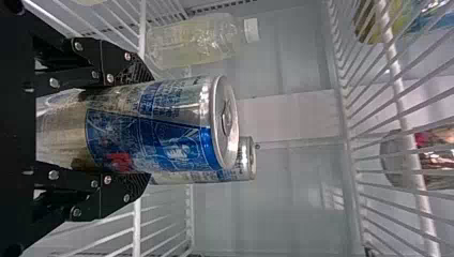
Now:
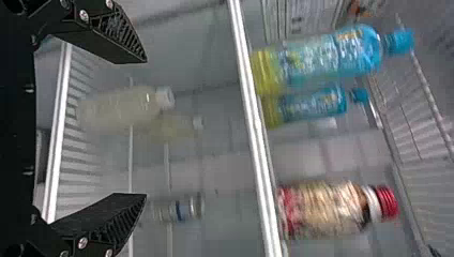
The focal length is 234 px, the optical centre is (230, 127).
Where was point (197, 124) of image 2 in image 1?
[251, 33]
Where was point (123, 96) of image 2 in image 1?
out of view
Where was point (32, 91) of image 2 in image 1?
on the gripper
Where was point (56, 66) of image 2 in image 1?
out of view
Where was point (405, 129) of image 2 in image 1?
out of view
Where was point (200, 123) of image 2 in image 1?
[256, 32]
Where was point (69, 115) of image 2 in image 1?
out of view
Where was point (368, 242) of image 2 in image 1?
out of view
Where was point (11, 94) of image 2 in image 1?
on the gripper
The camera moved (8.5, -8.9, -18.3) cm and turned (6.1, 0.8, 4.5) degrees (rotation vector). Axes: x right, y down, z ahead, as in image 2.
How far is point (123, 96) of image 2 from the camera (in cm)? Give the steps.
In image 1: out of view, so can't triangulate
Estimated depth ≈ 35.9 cm
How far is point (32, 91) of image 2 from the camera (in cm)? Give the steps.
In image 1: it moves with the camera, so can't triangulate
Estimated depth ≈ 8.3 cm
